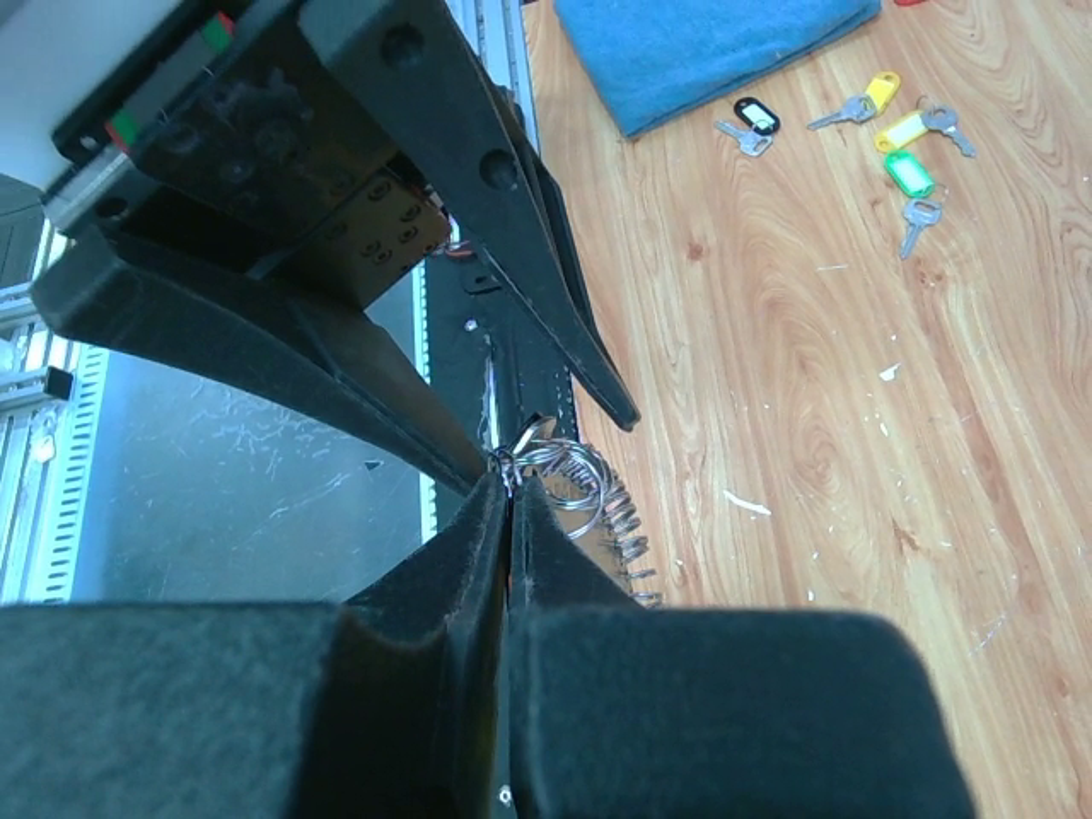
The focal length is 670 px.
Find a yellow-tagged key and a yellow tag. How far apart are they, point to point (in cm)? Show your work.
Yellow-tagged key: at (908, 128), depth ≈ 52.6 cm
Yellow tag: at (884, 84), depth ≈ 54.5 cm
Difference in the image plane ≈ 4.6 cm
Depth difference = 54.5 − 52.6 = 1.9 cm
Straight-line distance = √(difference in the image plane² + depth difference²) = √(4.6² + 1.9²) = 5.0 cm
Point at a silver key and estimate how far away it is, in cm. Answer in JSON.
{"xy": [859, 110], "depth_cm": 54.5}
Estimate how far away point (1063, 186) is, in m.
0.482
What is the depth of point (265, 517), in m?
0.555
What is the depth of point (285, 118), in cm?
12.6
